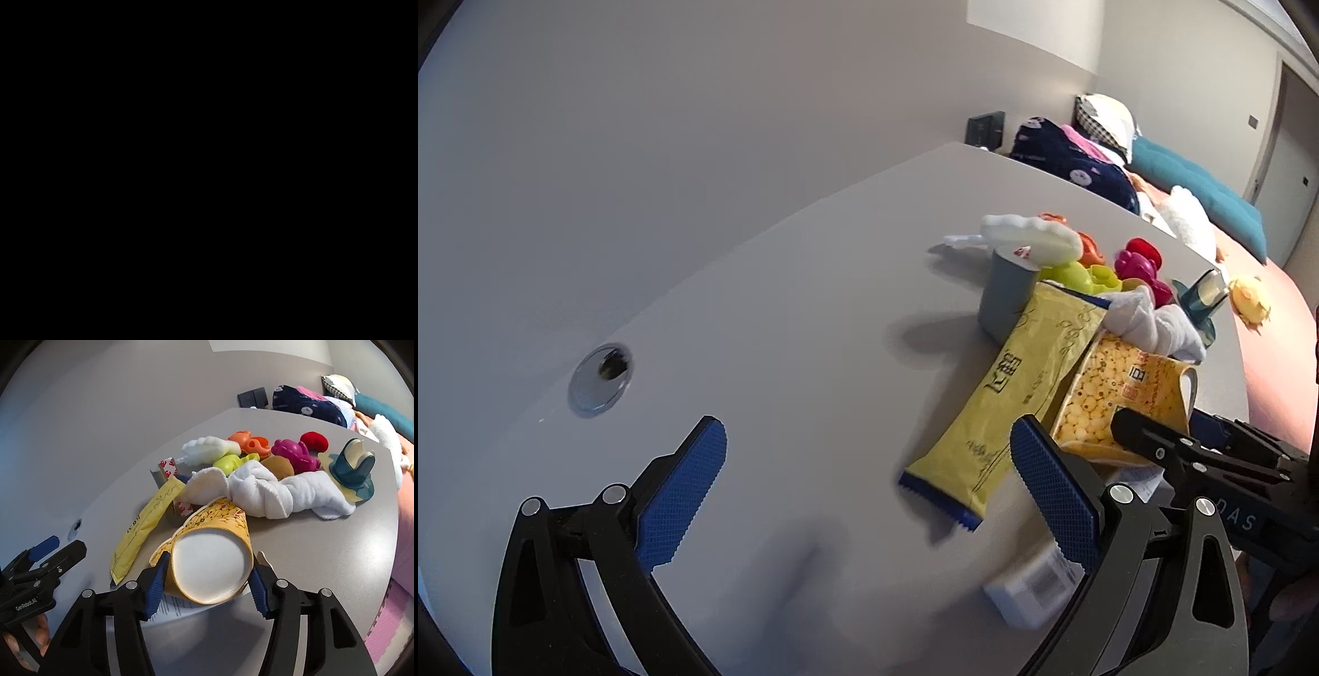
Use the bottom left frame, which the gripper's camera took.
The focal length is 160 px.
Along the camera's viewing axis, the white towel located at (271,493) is 123 millimeters out.
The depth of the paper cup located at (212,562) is 92 millimeters.
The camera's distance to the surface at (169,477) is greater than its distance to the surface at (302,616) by 95 millimeters.
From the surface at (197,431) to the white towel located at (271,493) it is 325 millimeters.
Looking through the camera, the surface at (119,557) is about 148 millimeters away.
